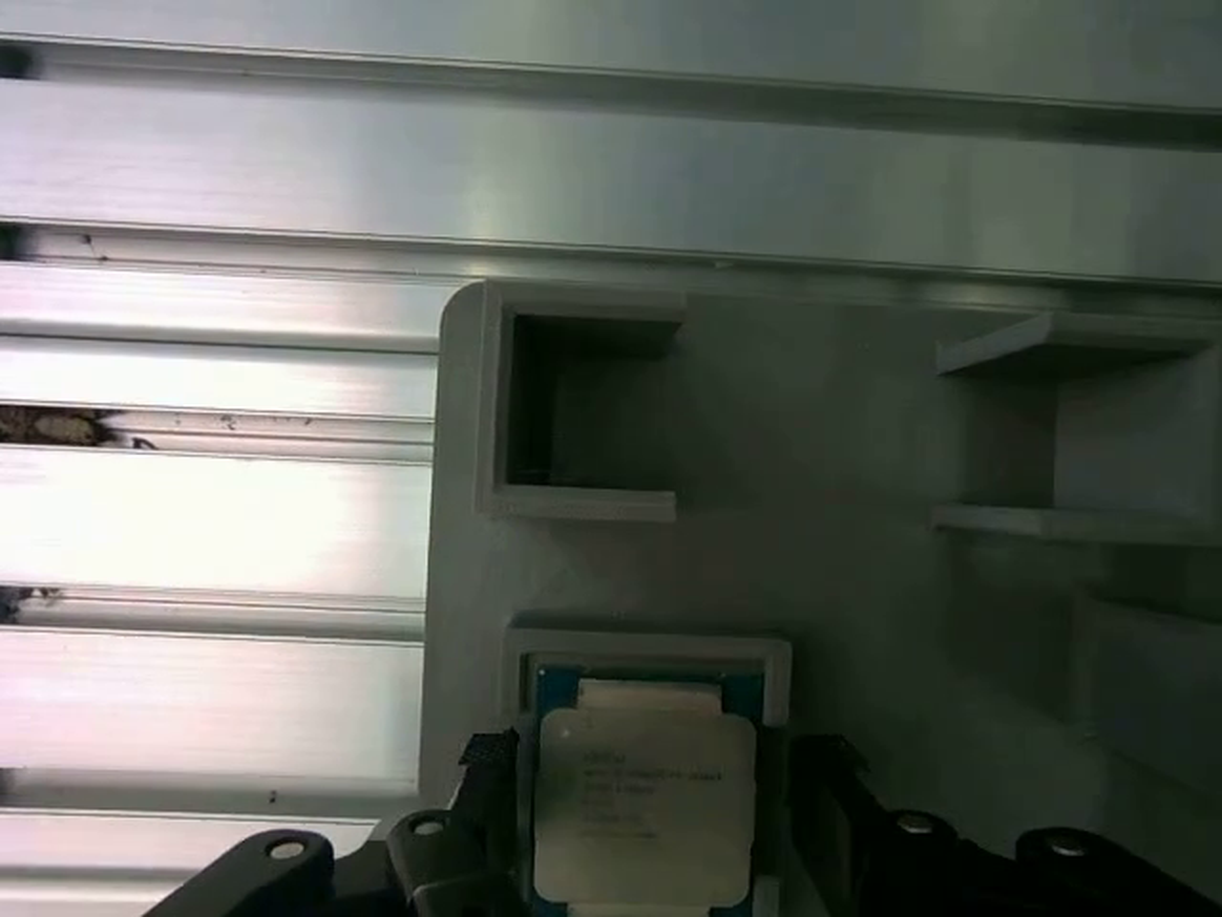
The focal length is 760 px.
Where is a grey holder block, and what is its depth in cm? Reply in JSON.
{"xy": [548, 333], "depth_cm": 13.9}
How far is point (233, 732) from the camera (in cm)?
16.5
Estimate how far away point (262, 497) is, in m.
0.165
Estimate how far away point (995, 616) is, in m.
0.163
